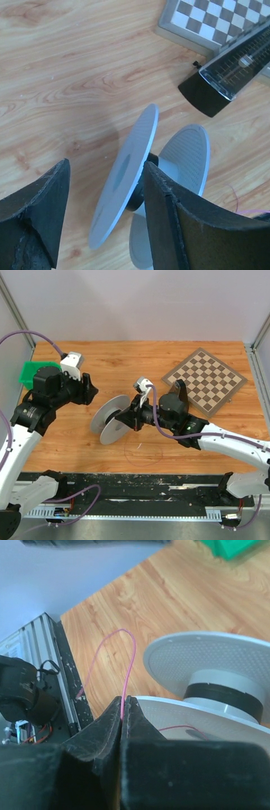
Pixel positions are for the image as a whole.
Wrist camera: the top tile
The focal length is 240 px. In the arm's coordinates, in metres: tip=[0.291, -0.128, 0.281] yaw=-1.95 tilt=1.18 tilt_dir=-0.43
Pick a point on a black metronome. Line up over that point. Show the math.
Black metronome: at (238, 61)
Going straight down, the gripper lands at: (82, 193)
Error right in the picture ≈ 0.220 m
Error up in the picture ≈ 0.190 m
Picture right, in the arm's axes = (cos(yaw), sin(yaw)) = (cos(-1.95), sin(-1.95)) = (-0.370, -0.929)
Picture up, in the arm's axes = (-sin(yaw), cos(yaw)) = (0.929, -0.370)
Move = error right × picture right + error up × picture up = 0.220 × (-0.370, -0.929) + 0.190 × (0.929, -0.370) = (0.095, -0.275) m
Goal = tip + move = (0.291, -0.128) + (0.095, -0.275) = (0.386, -0.403) m
Length of the move = √(0.095² + (-0.275)²) = 0.291 m
Lined up before moving (within 0.02 m)? 0.291 ≥ 0.02, so no
